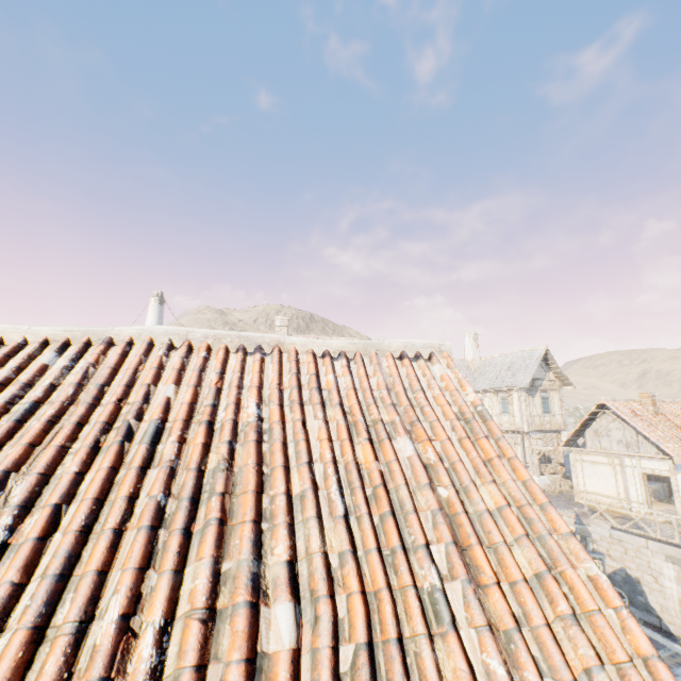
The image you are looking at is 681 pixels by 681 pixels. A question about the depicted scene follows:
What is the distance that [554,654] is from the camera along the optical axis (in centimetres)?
180

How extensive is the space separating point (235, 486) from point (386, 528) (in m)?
1.06

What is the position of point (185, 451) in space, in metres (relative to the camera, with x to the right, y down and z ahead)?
(-1.16, 0.83, 2.54)

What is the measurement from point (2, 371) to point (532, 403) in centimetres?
2737

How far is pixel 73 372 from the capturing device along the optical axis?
3055 millimetres

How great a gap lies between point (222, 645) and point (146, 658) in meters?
0.33

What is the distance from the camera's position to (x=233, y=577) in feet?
6.19

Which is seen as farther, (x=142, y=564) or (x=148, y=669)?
(x=142, y=564)

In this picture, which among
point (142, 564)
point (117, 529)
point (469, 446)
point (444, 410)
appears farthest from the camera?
point (444, 410)

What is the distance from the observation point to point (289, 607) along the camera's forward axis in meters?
1.80

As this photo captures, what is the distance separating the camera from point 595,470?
64.6 feet

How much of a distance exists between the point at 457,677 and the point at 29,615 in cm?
207

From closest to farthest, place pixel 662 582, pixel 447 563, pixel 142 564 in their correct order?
pixel 142 564
pixel 447 563
pixel 662 582

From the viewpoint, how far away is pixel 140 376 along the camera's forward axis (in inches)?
124

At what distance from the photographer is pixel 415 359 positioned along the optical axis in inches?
159

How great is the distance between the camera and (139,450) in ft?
7.98

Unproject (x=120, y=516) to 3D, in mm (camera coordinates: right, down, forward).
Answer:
(-1317, 1056, 2041)

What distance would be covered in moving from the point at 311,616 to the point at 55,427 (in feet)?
7.45

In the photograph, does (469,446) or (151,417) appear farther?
(469,446)

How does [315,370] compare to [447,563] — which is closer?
[447,563]

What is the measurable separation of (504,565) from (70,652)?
2.35 m

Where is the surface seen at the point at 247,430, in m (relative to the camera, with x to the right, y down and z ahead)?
(-0.75, 0.73, 2.76)

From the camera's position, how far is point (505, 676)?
1668 millimetres
